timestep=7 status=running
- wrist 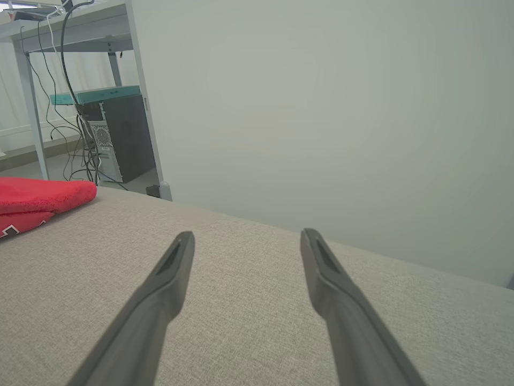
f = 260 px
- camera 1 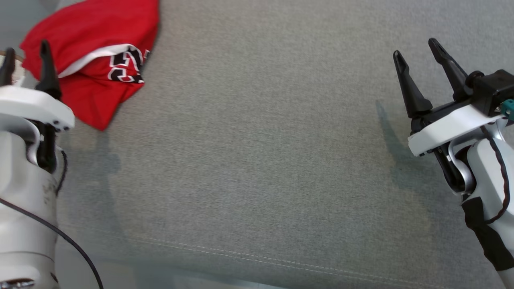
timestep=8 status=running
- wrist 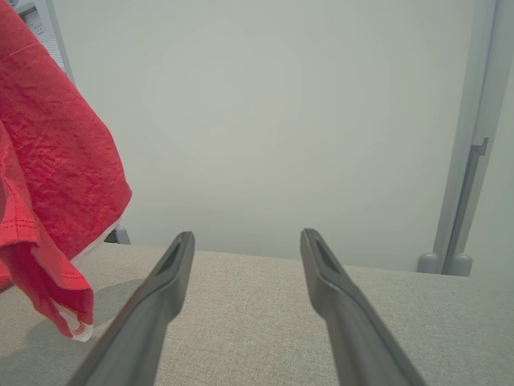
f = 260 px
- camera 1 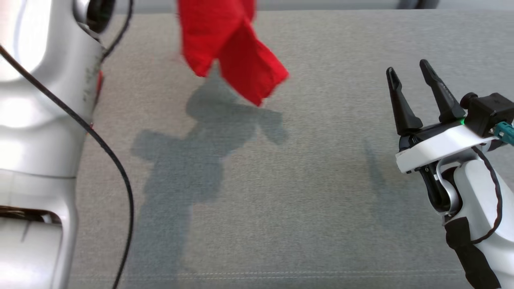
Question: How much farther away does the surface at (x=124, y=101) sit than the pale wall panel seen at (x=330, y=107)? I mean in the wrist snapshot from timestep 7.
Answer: 816 millimeters.

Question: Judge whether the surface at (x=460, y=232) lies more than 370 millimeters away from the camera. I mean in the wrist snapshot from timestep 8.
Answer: Yes.

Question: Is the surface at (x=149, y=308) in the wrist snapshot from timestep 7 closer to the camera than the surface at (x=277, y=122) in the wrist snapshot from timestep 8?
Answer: Yes.

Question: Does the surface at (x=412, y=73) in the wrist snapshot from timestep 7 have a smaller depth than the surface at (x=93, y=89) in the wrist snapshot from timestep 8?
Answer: Yes.

